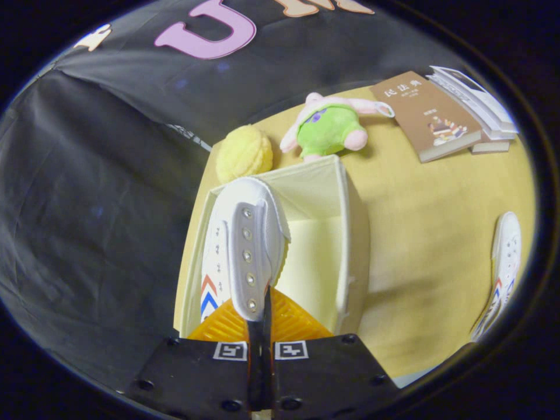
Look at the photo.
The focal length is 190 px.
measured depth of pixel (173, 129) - 72 cm
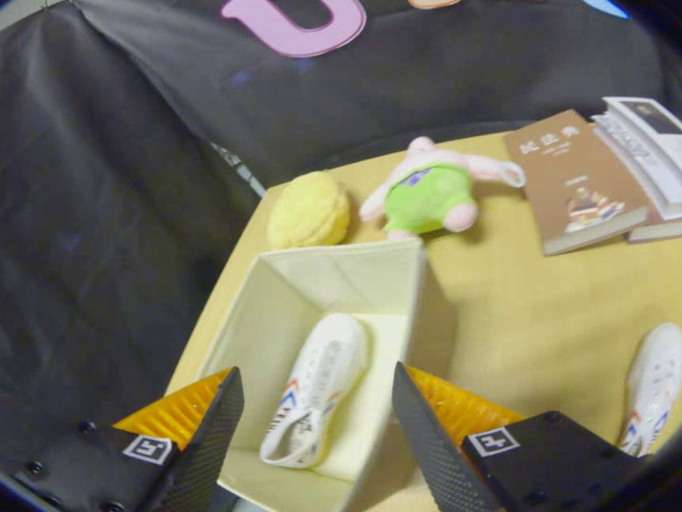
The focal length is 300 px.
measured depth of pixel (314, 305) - 42 cm
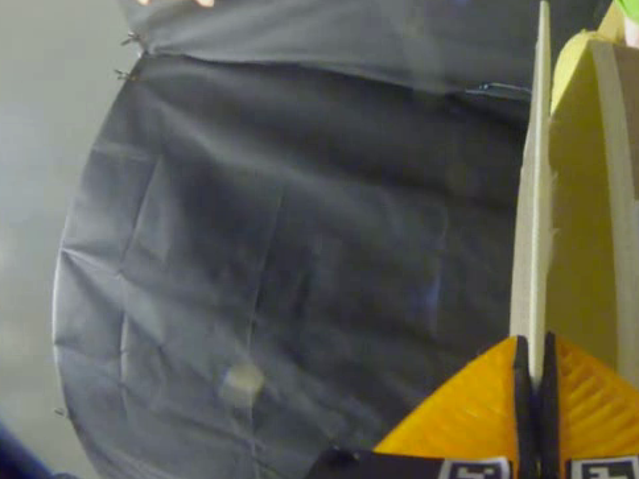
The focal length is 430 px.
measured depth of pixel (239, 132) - 107 cm
